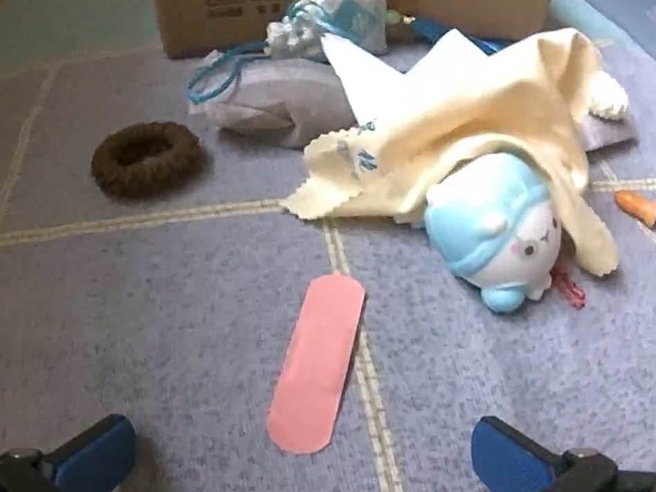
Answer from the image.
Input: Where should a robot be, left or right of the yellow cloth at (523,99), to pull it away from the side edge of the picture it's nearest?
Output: left
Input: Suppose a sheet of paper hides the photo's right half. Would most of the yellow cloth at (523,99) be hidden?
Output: yes
